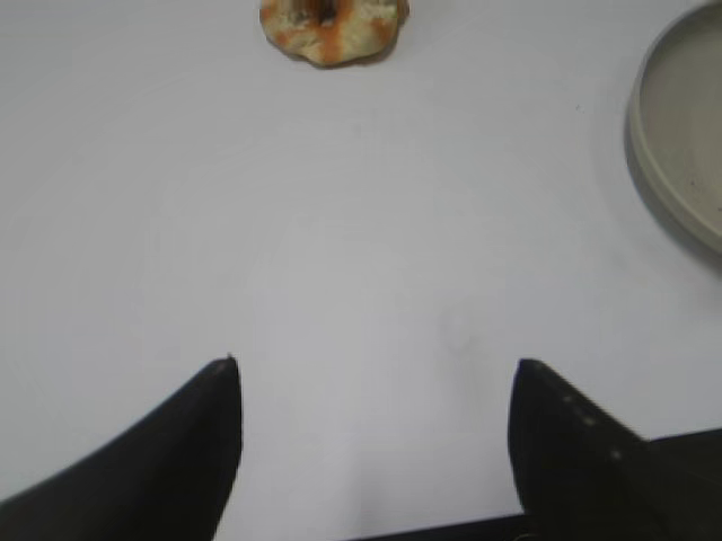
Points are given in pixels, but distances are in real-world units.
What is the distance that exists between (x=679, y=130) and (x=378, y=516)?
0.961 ft

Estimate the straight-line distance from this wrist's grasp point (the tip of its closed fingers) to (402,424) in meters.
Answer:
0.182

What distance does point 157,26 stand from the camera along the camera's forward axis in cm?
42.5

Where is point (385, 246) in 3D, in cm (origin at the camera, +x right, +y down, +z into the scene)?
(1.5, -0.4, 33.6)

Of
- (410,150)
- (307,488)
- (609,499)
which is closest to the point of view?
(609,499)

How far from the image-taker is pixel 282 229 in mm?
344

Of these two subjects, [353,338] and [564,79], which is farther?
[564,79]

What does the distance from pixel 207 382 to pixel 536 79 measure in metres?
0.348

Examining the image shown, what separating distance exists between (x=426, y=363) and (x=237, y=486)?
0.381 ft

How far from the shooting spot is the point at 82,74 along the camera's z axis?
0.407 metres

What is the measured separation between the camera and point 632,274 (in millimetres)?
320

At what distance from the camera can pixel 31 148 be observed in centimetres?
38.0

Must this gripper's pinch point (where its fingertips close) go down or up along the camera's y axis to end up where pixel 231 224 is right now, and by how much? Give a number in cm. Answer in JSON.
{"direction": "up", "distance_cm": 4.9}

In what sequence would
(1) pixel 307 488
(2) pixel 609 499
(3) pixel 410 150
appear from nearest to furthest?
1. (2) pixel 609 499
2. (1) pixel 307 488
3. (3) pixel 410 150

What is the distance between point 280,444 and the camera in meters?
0.290

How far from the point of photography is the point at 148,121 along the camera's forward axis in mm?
386

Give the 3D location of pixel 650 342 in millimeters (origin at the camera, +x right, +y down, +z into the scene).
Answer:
(157, 49, 304)

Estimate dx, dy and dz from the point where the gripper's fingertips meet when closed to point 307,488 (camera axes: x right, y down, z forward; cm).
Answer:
(-2.9, 8.7, 16.0)

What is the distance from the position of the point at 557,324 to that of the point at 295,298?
0.149 metres

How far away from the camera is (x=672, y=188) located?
1.010 feet

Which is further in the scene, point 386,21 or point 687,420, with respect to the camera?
point 386,21

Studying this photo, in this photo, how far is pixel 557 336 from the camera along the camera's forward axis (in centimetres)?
30.7

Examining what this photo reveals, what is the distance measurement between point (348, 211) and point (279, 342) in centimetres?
9.2

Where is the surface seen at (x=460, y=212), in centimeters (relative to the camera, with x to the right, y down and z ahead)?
(6.2, -2.5, 34.3)

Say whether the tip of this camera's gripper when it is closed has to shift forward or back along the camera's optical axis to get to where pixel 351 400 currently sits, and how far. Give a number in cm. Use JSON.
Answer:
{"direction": "forward", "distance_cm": 17.7}
